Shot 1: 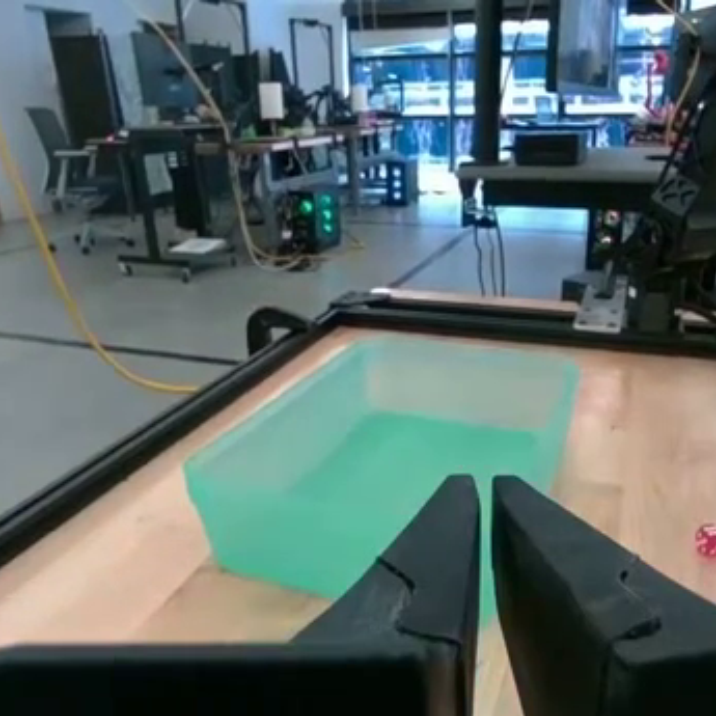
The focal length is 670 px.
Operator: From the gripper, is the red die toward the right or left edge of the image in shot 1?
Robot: right
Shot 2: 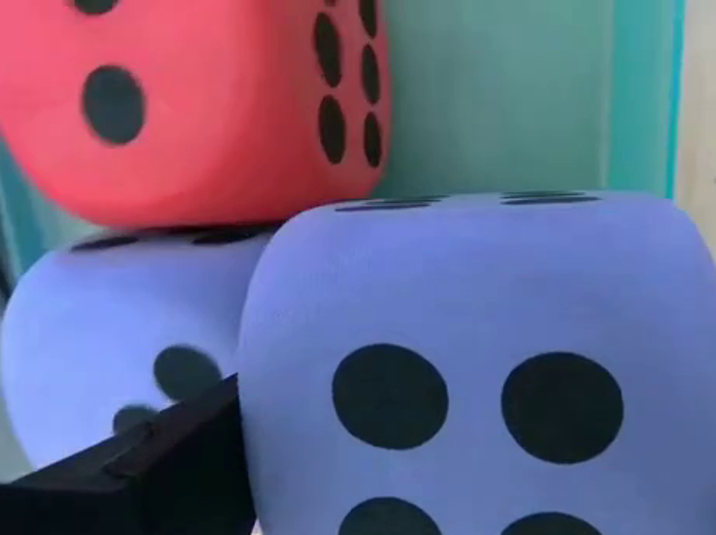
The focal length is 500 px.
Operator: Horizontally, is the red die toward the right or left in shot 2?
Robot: left
